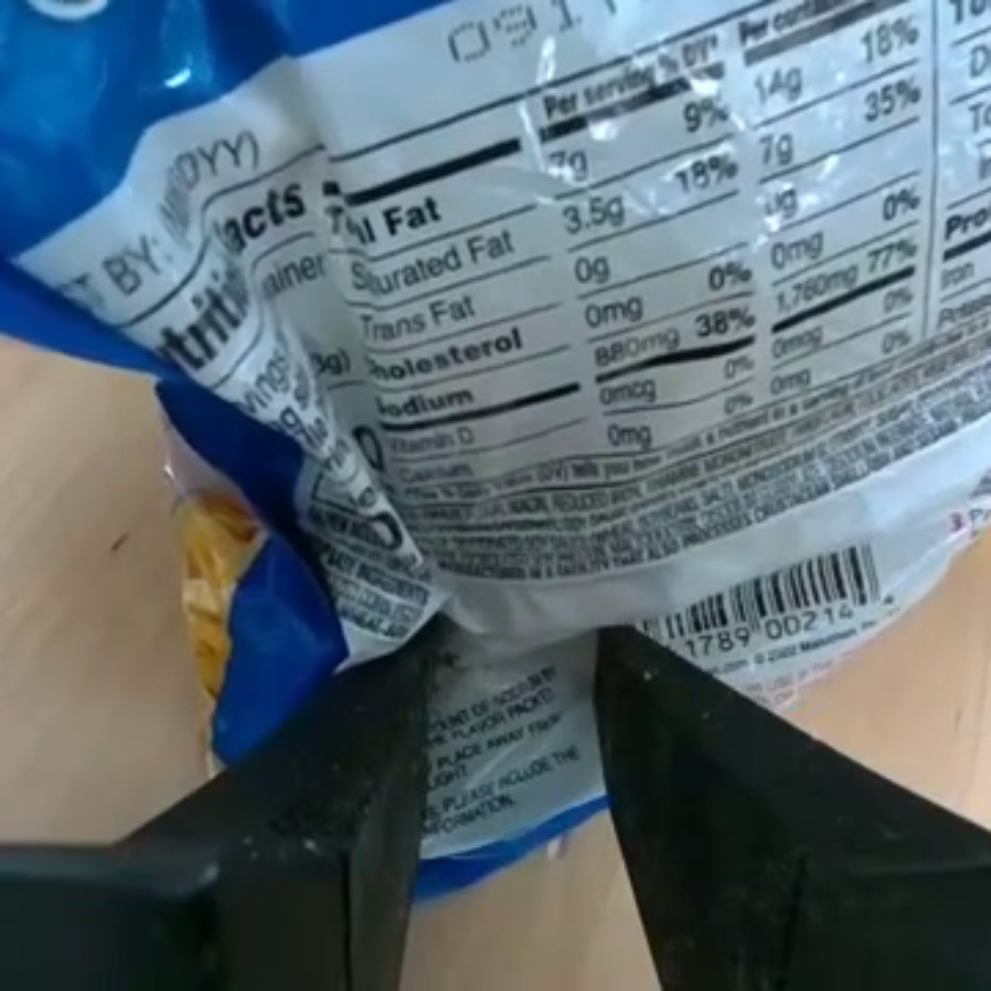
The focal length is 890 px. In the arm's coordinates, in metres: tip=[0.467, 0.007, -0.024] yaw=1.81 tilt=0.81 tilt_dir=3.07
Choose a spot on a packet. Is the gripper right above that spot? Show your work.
Packet: pixel (626, 298)
Where the gripper would land: (506, 659)
Offset right in the picture ≈ -0.009 m (measured in the arm's xy plane; from this camera angle, the point appears right of the landing spot)
Offset up in the picture ≈ 0.018 m
Picture right, in the arm's axes = (cos(yaw), sin(yaw)) = (cos(1.81), sin(1.81)) = (-0.237, 0.972)
Picture up, in the arm's axes = (-sin(yaw), cos(yaw)) = (-0.972, -0.237)
Move = offset right * picture right + offset up * picture up = -0.009 * (-0.237, 0.972) + 0.018 * (-0.972, -0.237) = (-0.015, -0.013) m
Target = tip + move = (0.467, 0.007) + (-0.015, -0.013) = (0.452, -0.006) m
Length of the move = sqrt((-0.015)^2 + (-0.013)^2) = 0.01985 m
Lined up (within 0.02 m)? 0.01985 < 0.02, so yes
